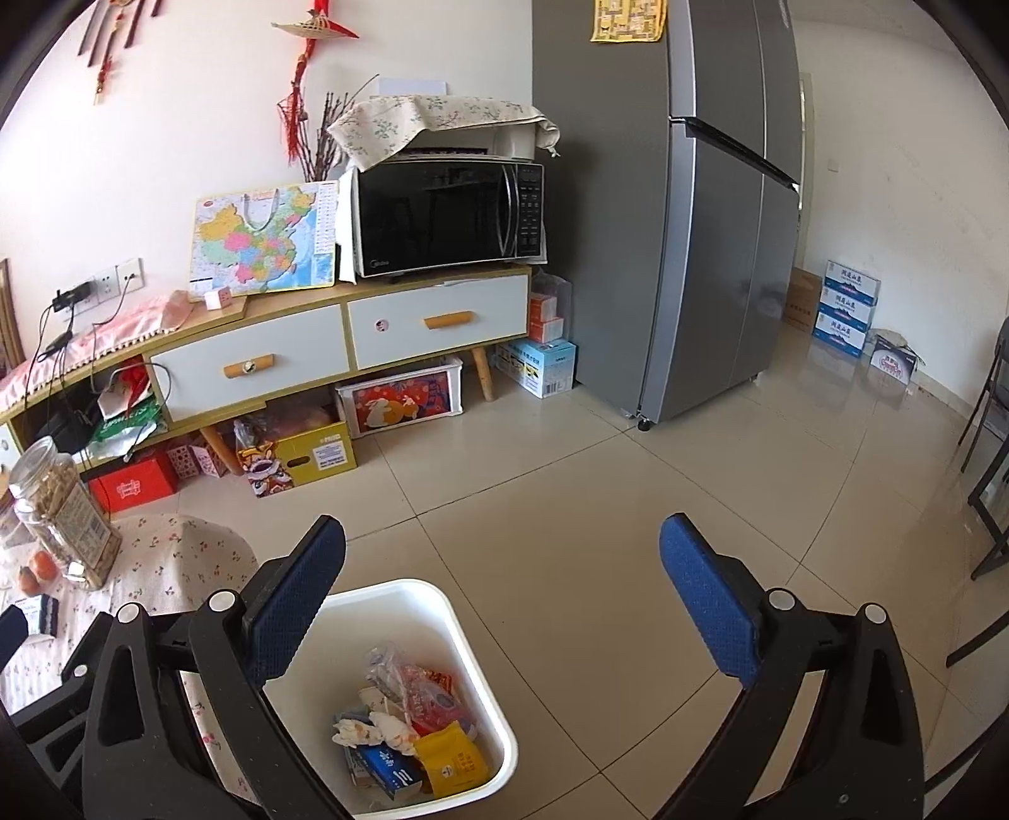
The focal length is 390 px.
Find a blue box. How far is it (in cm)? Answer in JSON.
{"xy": [544, 368], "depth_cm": 113.6}
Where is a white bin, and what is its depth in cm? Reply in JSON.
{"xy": [408, 613], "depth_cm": 34.8}
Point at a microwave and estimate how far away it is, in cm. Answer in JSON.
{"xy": [443, 209], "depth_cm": 75.0}
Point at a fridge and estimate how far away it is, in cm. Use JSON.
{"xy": [670, 195], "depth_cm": 72.6}
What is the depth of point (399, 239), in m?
0.733
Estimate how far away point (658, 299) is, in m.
0.858
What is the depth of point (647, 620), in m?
0.556
